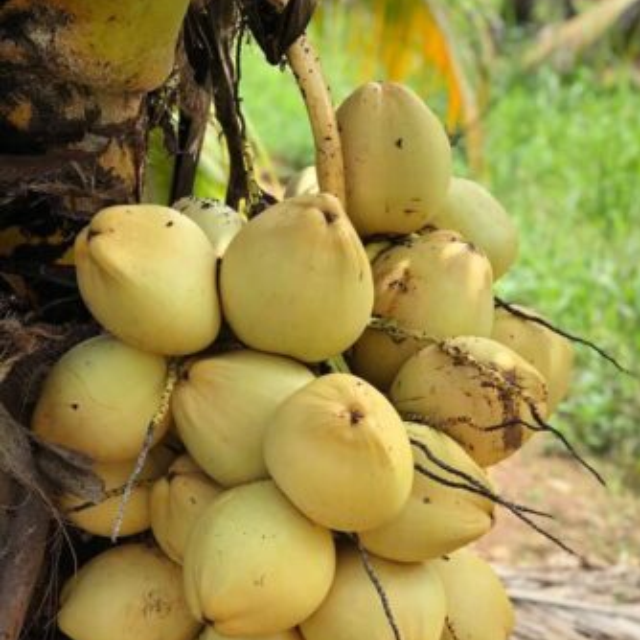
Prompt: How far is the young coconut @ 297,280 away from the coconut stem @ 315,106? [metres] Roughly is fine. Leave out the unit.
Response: 0.3

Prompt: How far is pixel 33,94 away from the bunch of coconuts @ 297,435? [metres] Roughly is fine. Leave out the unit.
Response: 0.5

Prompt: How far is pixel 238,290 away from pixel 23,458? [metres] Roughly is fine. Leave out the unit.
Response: 0.3

